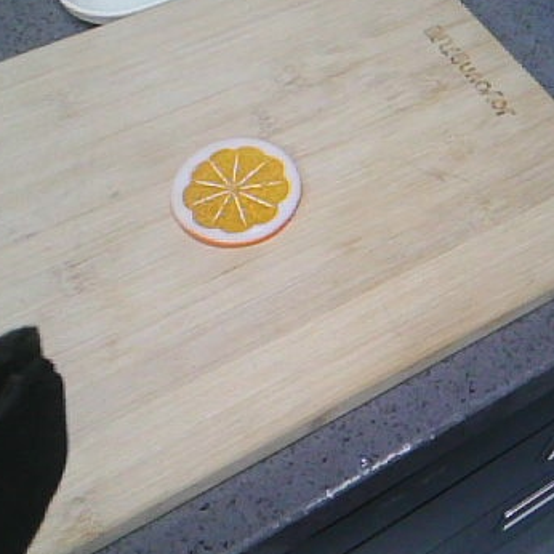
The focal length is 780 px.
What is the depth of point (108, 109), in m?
0.377
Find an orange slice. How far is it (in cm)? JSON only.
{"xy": [236, 194], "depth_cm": 34.6}
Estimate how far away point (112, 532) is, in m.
0.273
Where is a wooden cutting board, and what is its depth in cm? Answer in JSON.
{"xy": [12, 184], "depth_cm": 35.1}
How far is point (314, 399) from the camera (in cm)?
29.8
